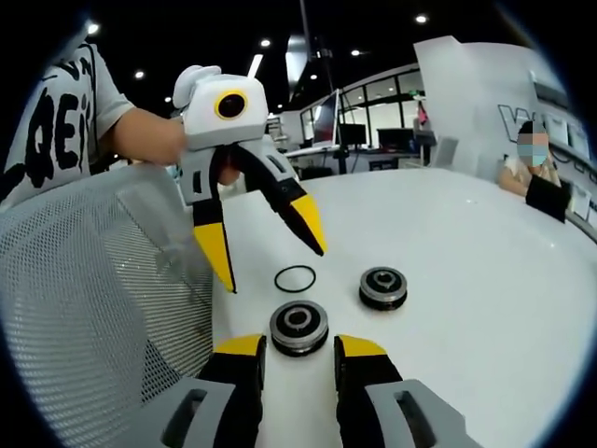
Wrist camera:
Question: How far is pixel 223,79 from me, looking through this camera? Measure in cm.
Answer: Looks like 11.7 cm.

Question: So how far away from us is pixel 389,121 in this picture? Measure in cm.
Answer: Estimated at 288.7 cm.

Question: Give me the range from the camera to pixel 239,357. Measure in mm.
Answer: That's 79 mm.

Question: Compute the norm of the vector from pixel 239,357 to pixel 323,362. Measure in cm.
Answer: Just about 6.3 cm.

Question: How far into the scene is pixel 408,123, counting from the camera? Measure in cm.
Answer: 256.5 cm from the camera.

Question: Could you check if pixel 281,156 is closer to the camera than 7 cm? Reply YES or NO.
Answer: NO.

